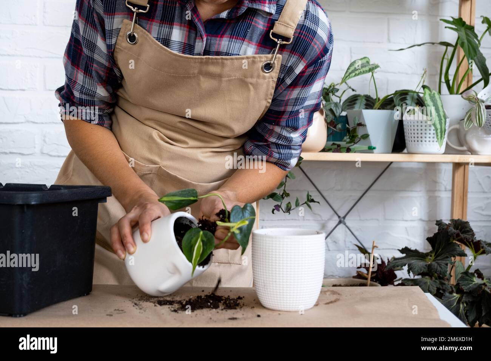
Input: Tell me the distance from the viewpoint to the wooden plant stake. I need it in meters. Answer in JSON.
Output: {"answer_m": 1.96}
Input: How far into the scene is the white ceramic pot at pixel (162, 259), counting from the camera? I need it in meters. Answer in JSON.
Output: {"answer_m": 1.19}
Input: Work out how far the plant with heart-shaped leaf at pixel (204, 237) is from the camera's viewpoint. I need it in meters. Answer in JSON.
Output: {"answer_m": 1.15}
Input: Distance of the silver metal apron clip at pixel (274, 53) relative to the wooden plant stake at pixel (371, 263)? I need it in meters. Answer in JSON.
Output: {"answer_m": 0.73}
